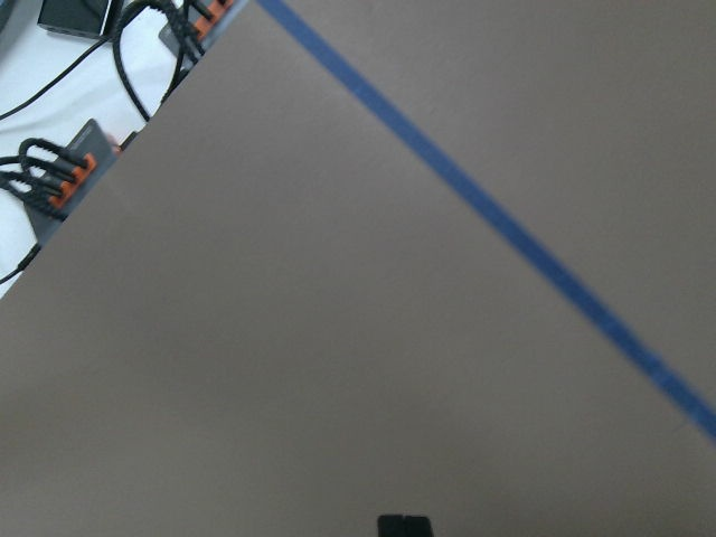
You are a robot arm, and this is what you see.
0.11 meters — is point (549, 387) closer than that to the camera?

No

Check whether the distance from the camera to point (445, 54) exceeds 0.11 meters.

Yes

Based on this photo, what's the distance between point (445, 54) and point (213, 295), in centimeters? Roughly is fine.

About 18 centimeters.

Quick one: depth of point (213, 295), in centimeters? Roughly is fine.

It's 28 centimeters away.

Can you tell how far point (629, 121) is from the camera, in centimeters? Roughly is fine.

It's roughly 24 centimeters from the lens.

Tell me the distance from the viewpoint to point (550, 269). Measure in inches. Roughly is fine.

That's 10 inches.

